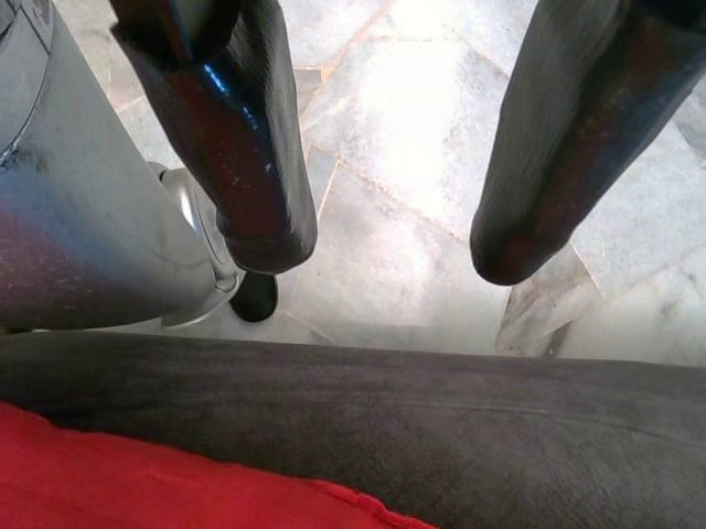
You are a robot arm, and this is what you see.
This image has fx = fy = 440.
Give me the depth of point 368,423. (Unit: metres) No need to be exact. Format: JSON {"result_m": 0.23}
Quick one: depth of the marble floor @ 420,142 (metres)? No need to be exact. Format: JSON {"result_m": 0.65}
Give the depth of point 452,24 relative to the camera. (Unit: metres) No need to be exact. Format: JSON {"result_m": 0.67}
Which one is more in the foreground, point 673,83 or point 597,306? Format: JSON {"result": "point 673,83"}
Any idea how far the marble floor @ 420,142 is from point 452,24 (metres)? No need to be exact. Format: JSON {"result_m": 0.20}
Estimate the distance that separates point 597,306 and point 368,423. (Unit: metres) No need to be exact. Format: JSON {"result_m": 0.59}
